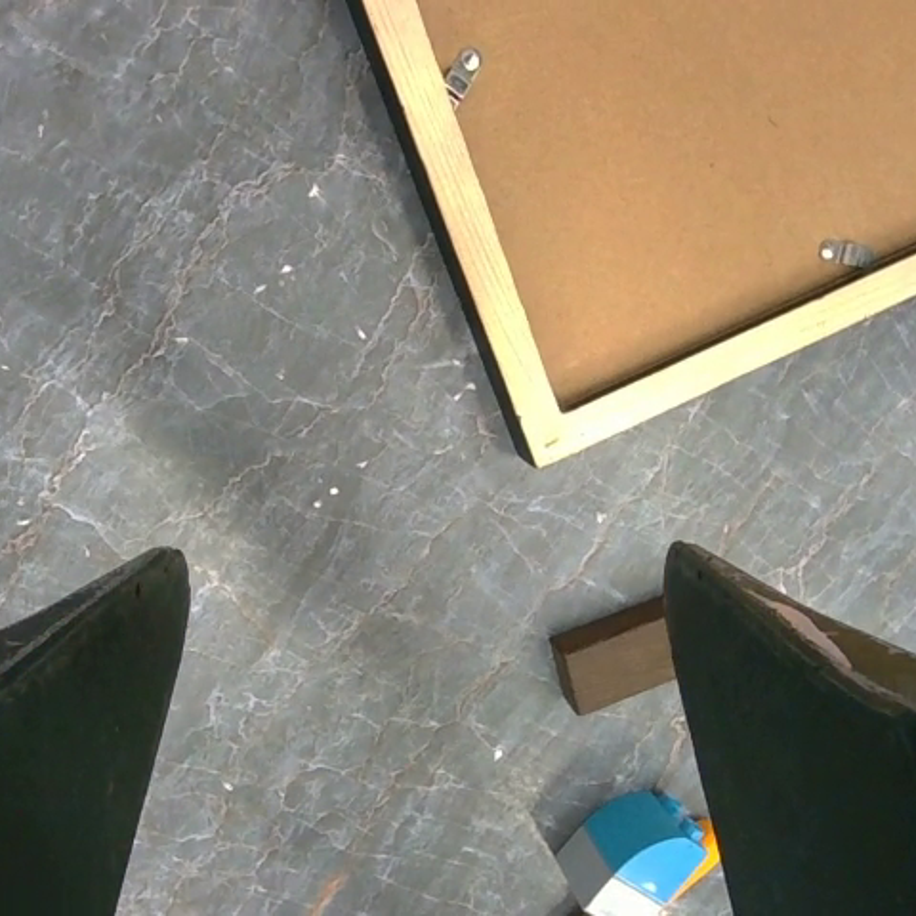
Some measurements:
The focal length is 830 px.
Please tell me the depth of the small brown block as seen from the camera. Give it in millimetres.

321 millimetres

How far apart are the fingertips and the metal clip at (462, 71) (millimetres)?

178 millimetres

You're trying to reach the small brown block. Move left or right?

right

